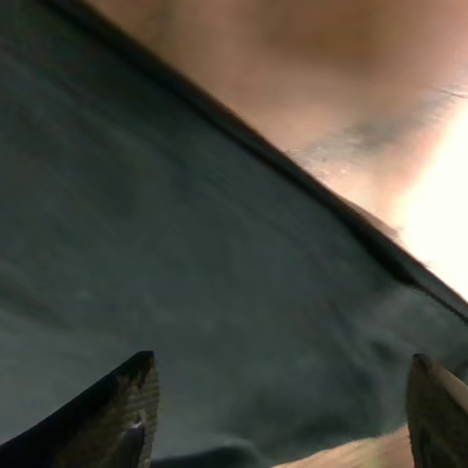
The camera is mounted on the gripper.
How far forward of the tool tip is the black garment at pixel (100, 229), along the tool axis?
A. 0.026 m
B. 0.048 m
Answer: B
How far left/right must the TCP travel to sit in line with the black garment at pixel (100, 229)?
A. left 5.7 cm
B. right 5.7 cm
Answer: A
